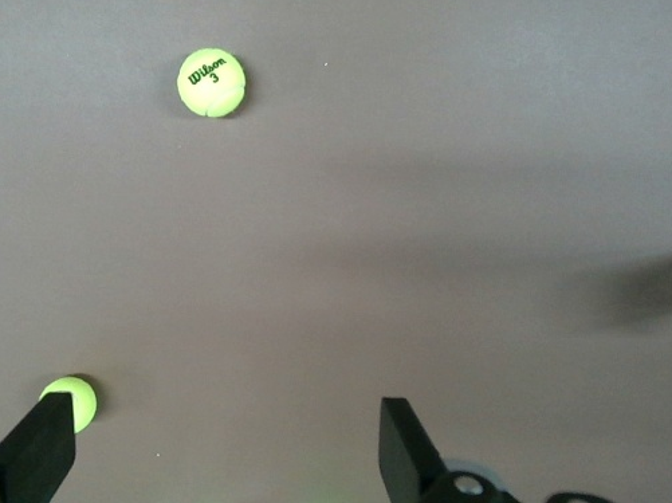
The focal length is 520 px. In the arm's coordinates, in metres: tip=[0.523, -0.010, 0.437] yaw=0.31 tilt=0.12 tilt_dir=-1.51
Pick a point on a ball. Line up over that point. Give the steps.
Ball: at (209, 83)
Where the gripper would land: (262, 207)
Error right in the image: about -0.047 m
Error up in the image: about 0.134 m
Image right, in the arm's axes = (cos(yaw), sin(yaw)) = (cos(0.31), sin(0.31)) = (0.952, 0.305)
Image up, in the arm's axes = (-sin(yaw), cos(yaw)) = (-0.305, 0.952)
Move = error right * image right + error up * image up = -0.047 * (0.952, 0.305) + 0.134 * (-0.305, 0.952) = (-0.086, 0.113) m
Goal = tip + move = (0.523, -0.010) + (-0.086, 0.113) = (0.437, 0.103) m
Distance to move = sqrt((-0.086)^2 + 0.113^2) = 0.142 m
Lined up before moving (within 0.02 m)? 0.142 >= 0.02, so no
